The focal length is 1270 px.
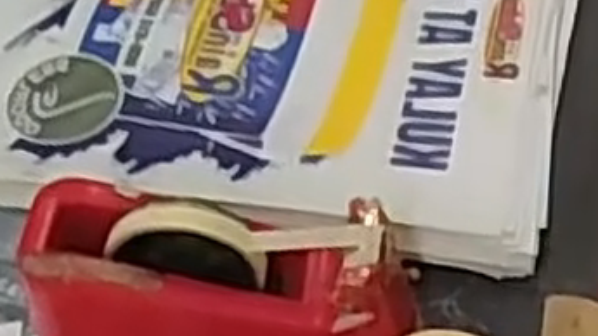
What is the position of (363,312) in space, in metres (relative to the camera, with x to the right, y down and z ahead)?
(0.032, 0.071, 0.633)

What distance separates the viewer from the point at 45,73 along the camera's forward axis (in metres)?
0.84

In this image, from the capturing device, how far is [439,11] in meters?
0.83

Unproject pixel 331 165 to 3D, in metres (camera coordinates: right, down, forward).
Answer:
(0.020, -0.002, 0.757)

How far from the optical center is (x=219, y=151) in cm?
78.5

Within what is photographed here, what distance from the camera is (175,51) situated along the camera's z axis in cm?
84.9

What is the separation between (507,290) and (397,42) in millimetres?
185

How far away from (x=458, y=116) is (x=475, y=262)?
3.83 inches

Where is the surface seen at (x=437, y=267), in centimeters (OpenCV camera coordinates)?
(7.9, 5.7, 72.5)

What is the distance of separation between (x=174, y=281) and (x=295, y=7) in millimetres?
272

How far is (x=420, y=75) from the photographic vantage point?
79.3cm

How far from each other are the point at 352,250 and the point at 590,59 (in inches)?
9.75

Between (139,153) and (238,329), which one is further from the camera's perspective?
(139,153)

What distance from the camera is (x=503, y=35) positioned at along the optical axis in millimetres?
797

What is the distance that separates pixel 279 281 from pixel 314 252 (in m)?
0.04

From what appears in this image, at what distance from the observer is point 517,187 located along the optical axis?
738 mm

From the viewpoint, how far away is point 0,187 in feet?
2.55

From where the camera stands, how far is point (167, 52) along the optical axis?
0.85 metres

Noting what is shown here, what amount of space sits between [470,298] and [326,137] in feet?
0.43

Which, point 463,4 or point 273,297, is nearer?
point 273,297
